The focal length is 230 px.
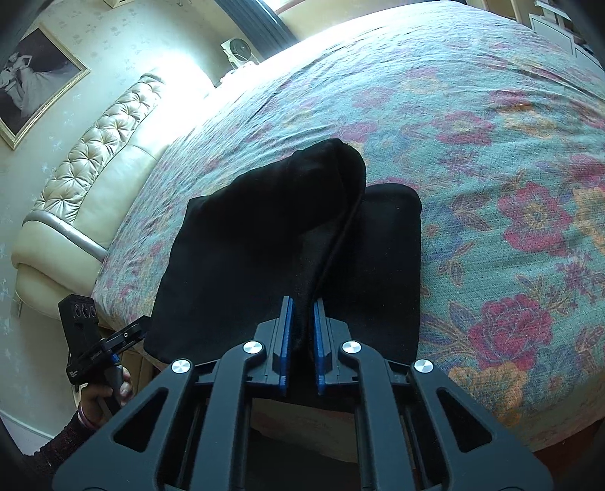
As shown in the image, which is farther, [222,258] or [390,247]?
[222,258]

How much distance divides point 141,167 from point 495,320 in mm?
1507

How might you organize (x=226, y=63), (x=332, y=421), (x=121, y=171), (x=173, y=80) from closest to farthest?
(x=332, y=421) → (x=121, y=171) → (x=173, y=80) → (x=226, y=63)

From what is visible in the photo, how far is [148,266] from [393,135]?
1.812 feet

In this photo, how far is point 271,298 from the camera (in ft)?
0.559

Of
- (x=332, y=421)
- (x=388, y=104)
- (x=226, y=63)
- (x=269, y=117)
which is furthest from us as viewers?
(x=226, y=63)

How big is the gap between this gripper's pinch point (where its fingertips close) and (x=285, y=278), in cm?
4.6

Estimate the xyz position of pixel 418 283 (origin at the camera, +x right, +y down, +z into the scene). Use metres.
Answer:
(0.073, 0.024, 0.135)

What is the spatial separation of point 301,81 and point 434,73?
1.265 ft

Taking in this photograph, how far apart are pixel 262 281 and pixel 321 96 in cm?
40.8

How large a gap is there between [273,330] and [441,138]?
24.7 centimetres

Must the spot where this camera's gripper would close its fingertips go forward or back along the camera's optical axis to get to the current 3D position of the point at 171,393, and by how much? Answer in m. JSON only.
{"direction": "back", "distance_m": 0.077}

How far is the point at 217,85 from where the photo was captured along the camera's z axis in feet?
5.550

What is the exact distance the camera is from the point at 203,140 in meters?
0.742

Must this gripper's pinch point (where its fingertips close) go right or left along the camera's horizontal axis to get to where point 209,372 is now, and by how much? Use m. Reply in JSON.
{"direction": "left", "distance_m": 0.036}

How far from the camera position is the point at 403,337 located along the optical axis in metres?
0.122

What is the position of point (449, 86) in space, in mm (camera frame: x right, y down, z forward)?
(213, -234, 228)

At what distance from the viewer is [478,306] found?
0.121 meters

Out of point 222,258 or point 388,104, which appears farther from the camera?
point 388,104

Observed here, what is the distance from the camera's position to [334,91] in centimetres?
38.9

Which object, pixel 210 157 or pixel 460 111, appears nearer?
pixel 460 111

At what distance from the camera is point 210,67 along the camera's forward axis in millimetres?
1793

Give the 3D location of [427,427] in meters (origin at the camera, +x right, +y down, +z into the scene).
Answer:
(0.035, 0.051, 0.043)

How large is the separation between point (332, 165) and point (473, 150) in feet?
0.506

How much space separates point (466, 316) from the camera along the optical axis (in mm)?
124

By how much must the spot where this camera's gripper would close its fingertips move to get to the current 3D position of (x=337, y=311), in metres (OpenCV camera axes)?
(0.020, 0.005, 0.012)

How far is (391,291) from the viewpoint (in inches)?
5.38
